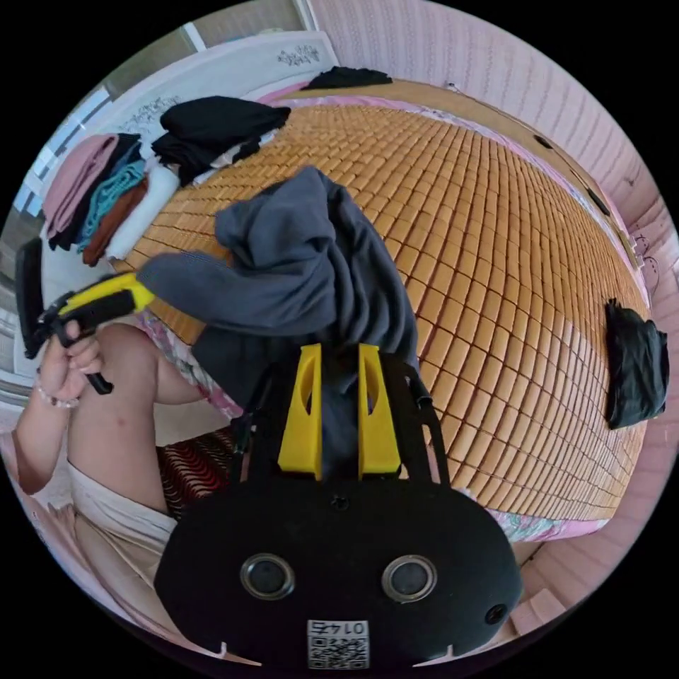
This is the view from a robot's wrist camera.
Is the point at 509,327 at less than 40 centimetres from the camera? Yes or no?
yes
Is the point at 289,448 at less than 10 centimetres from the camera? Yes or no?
yes
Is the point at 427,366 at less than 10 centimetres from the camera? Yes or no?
no
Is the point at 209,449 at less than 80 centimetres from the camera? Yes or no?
yes
